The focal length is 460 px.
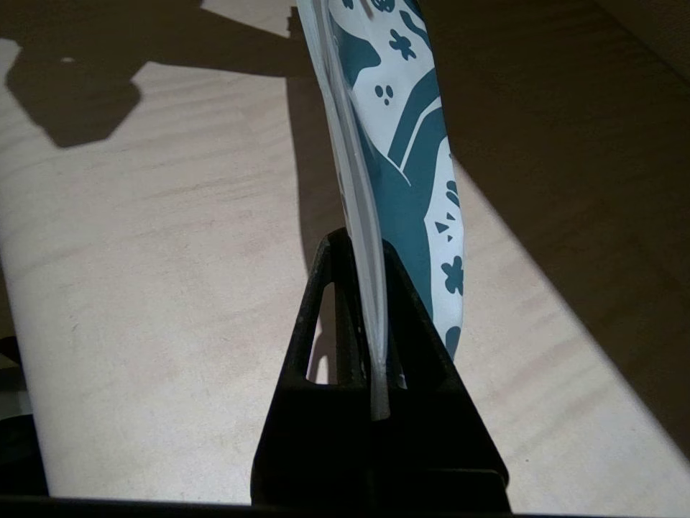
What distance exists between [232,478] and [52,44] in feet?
0.807

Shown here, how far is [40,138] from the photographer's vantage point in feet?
0.704

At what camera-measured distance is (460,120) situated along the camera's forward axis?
24.1cm

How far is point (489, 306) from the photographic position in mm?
194

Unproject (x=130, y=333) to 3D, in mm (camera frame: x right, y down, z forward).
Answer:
(-84, 29, 175)

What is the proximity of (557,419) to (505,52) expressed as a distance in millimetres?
199

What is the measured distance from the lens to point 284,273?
19.3 centimetres

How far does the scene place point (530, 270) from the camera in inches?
8.00

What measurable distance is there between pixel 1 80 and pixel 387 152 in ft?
0.732

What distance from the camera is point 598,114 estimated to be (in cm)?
24.8

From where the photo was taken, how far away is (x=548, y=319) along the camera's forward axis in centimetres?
19.3

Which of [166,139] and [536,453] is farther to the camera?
[166,139]

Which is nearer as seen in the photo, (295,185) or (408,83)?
(408,83)

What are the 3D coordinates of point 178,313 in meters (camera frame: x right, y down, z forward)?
(-0.067, 0.022, 0.180)

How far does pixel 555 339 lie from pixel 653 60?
189 millimetres

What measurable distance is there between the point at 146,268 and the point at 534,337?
161 millimetres

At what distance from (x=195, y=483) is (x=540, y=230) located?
175mm

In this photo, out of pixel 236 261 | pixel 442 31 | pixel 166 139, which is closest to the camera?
pixel 236 261

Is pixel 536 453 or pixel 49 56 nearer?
pixel 536 453

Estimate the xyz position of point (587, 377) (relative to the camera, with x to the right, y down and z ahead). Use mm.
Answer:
(93, 46, 184)

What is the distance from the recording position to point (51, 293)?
0.594 feet

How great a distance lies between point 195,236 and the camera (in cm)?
19.6

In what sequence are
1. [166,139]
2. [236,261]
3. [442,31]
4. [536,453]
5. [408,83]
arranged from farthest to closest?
1. [442,31]
2. [166,139]
3. [236,261]
4. [536,453]
5. [408,83]
